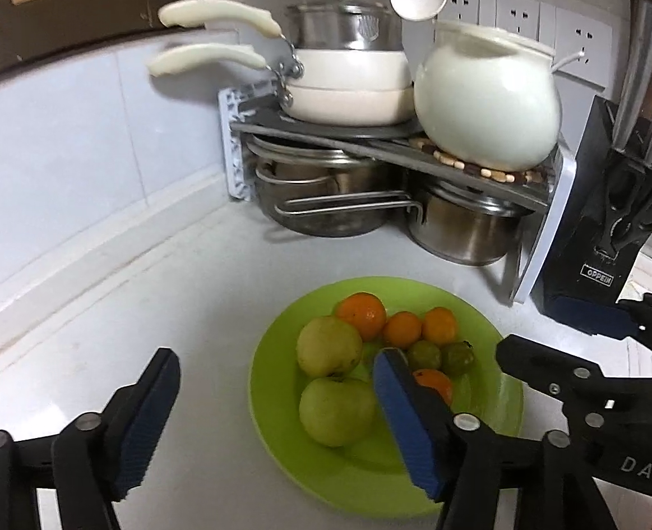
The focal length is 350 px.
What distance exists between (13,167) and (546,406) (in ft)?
1.758

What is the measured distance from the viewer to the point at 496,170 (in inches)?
11.45

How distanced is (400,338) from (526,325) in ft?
0.531

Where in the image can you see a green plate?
(494, 423)

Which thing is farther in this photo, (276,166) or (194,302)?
(276,166)

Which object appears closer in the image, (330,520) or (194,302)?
(330,520)

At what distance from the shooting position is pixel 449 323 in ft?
0.905

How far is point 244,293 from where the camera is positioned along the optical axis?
1.117 feet

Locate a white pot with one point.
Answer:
(489, 103)

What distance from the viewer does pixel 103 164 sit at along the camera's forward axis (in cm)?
30.6

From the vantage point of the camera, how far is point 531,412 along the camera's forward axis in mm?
238

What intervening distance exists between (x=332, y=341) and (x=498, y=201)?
0.230 metres

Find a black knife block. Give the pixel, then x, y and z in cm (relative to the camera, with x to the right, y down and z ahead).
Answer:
(569, 244), at (25.1, -2.0, 28.8)

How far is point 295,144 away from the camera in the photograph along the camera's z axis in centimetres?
36.3

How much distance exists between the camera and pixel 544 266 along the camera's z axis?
36.6 centimetres

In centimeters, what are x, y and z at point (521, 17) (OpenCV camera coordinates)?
(27.2, -31.7, 31.1)

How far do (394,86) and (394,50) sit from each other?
0.048 m

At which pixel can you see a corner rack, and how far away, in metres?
(394,143), 0.334 metres

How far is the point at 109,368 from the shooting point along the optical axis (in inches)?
9.90

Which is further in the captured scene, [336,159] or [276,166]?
[276,166]

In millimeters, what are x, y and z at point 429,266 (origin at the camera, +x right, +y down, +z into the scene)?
(120, 1, 387)
